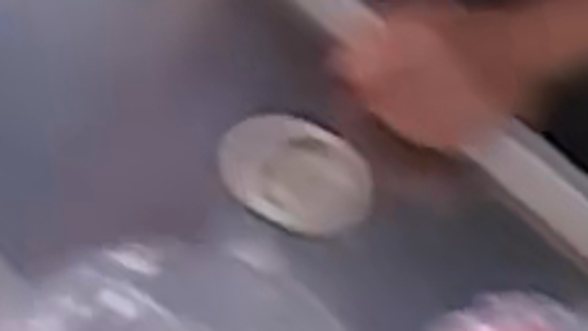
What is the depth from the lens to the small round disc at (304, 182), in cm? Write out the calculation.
Opposite edges: (221, 136), (369, 211)
Actual span across the line of sight ~ 9.2 cm
Apparent span = sqrt((369 - 221)**2 + (211 - 136)**2) = 166 px
Focal length ~ 1530 px
Distance = focal length * actual span / apparent span = 1530 * 9.2 / 166 = 84.8 cm
